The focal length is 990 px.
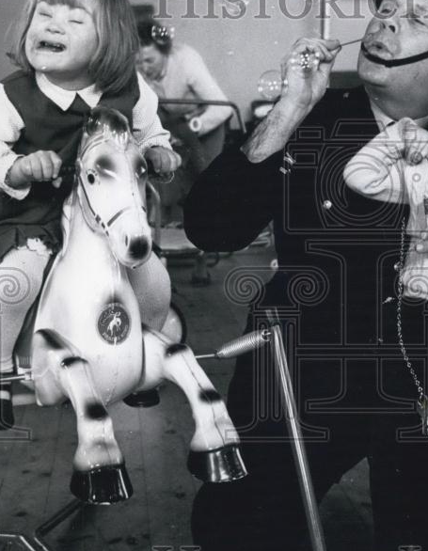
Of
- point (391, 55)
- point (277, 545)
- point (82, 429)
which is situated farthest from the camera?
point (277, 545)

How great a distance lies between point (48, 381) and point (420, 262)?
0.60 metres

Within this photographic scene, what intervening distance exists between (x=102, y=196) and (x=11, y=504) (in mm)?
1227

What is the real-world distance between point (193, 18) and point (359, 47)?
0.85 feet

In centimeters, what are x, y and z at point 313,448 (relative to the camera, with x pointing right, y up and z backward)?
(17, -30, -169)

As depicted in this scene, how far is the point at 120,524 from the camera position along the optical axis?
209cm

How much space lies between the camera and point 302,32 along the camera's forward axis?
1578mm

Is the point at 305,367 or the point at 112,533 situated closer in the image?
the point at 305,367

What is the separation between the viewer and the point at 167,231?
5.01 ft

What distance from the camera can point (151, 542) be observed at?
1.97 metres

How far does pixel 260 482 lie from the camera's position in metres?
1.68

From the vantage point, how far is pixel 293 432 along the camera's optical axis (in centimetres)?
148

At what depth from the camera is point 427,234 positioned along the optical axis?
1458mm

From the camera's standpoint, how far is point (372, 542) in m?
1.98

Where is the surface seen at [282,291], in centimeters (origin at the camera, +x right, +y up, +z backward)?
(11, -3, -162)

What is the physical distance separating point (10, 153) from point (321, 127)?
0.51m

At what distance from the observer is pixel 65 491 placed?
232cm

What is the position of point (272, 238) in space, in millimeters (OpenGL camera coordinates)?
(97, 62, -1644)

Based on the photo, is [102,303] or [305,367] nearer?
[102,303]

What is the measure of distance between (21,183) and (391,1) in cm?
63

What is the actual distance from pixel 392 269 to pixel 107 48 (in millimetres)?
568

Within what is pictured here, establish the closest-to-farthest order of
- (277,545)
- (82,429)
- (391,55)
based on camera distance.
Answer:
(82,429) < (391,55) < (277,545)

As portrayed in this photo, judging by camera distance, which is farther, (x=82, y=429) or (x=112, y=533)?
(x=112, y=533)
